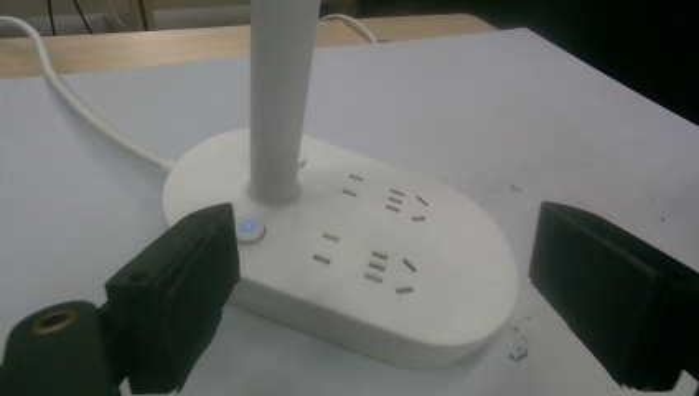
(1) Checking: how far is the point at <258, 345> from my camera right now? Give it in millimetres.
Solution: Estimated at 154 mm.
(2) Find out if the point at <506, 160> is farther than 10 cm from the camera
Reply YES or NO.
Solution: YES.
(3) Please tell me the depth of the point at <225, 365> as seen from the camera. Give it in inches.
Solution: Close to 5.7 in.
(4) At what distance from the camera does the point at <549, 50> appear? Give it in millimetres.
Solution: Estimated at 496 mm.
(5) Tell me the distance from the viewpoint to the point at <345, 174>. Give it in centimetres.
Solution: It's about 19.5 cm away.
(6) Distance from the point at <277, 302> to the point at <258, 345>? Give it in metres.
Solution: About 0.023 m apart.
